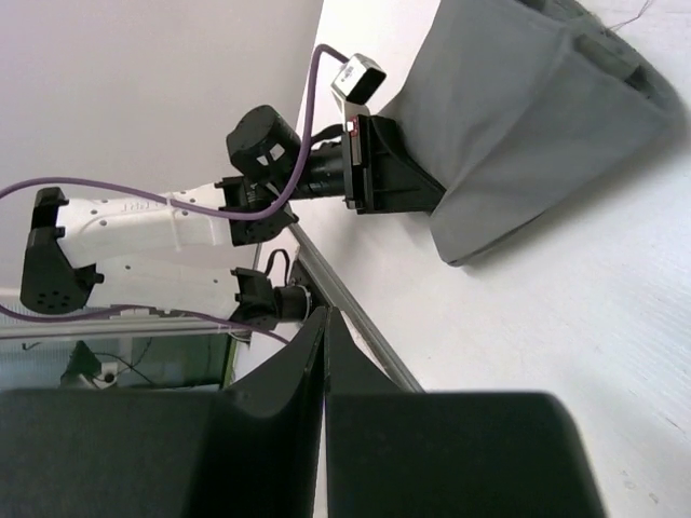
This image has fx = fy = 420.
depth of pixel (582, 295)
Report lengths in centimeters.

31.6 centimeters

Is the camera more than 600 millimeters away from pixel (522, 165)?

no

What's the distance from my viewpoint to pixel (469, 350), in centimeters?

41.6 centimeters

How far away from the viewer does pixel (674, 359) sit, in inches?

10.3 inches

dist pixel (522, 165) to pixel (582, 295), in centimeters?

10.8 centimeters

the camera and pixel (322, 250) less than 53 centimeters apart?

no

